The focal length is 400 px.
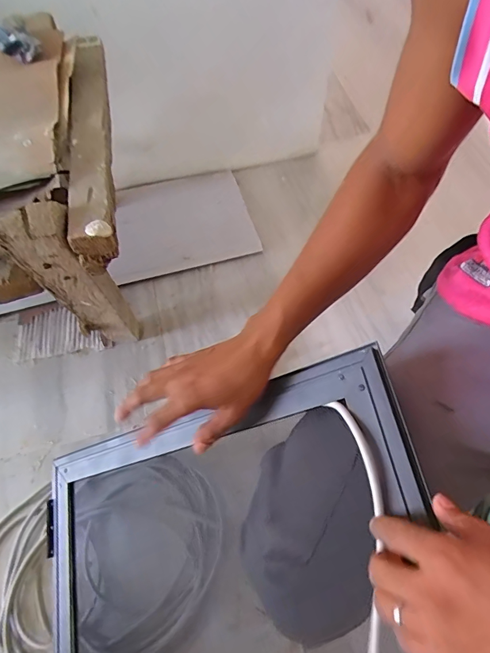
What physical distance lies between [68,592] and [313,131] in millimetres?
1066

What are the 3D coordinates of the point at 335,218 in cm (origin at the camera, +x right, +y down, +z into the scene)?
(8.8, -10.4, 39.0)

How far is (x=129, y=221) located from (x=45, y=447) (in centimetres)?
48.2

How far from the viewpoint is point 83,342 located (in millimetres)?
745

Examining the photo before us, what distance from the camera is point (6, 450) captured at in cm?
66.1

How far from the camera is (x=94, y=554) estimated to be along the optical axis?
0.580 m

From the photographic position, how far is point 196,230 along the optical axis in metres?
0.902

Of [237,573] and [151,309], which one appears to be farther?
[151,309]

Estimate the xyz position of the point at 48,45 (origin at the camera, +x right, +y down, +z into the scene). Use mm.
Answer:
(-240, -343, 493)

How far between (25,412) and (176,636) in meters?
0.418

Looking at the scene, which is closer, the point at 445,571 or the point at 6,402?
the point at 445,571

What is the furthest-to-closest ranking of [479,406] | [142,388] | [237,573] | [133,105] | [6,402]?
[133,105]
[6,402]
[237,573]
[142,388]
[479,406]

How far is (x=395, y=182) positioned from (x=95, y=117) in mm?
350

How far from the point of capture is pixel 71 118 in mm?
458

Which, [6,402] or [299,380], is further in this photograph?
[6,402]

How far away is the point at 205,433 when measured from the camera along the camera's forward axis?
39.9 centimetres

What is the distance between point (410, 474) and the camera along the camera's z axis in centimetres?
32.8

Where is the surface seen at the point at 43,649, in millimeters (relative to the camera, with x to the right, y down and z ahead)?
(-268, 430, 537)

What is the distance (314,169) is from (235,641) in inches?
36.92

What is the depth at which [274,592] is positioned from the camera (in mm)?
361

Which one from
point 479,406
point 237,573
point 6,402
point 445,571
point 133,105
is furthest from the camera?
point 133,105

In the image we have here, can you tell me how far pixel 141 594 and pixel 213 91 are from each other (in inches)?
36.06

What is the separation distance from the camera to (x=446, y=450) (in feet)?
1.181
